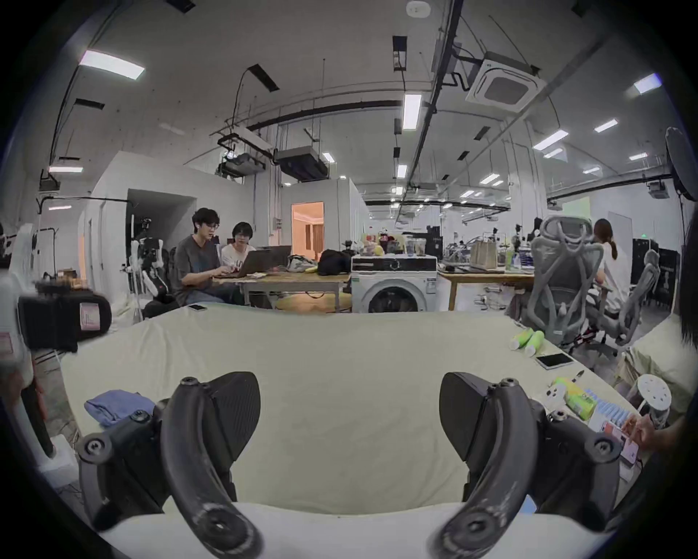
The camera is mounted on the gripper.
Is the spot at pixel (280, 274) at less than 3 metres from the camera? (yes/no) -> Yes.
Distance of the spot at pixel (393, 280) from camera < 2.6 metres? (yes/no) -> Yes.
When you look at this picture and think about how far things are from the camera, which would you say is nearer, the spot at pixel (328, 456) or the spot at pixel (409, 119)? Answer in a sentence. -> The spot at pixel (328, 456) is nearer the lens.
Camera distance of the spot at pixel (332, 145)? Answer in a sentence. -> Its depth is about 5.95 metres.
